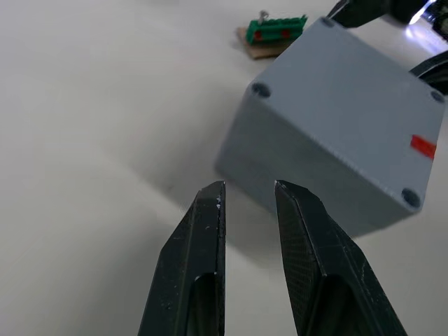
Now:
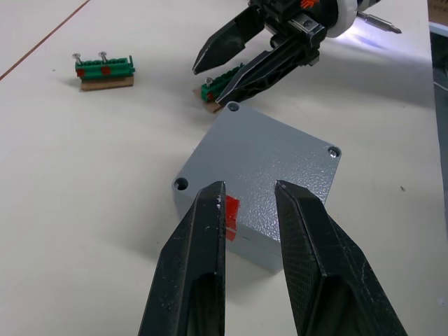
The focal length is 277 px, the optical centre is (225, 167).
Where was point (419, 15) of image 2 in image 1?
out of view
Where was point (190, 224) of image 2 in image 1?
on the gripper
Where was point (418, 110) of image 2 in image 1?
out of view
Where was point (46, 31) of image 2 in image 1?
out of view
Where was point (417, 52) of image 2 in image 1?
out of view
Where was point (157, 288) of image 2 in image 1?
on the gripper
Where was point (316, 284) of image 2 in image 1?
on the gripper
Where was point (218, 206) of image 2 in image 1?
on the gripper
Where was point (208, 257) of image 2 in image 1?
on the gripper
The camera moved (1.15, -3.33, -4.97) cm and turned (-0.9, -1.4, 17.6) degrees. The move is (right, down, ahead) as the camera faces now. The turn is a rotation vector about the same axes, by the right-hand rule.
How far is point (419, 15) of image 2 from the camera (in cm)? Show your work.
Match in image 1: out of view, so can't triangulate
Depth by eye ≈ 36.5 cm
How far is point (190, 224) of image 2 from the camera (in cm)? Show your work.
Match in image 1: it moves with the camera, so can't triangulate
Depth by eye ≈ 7.2 cm
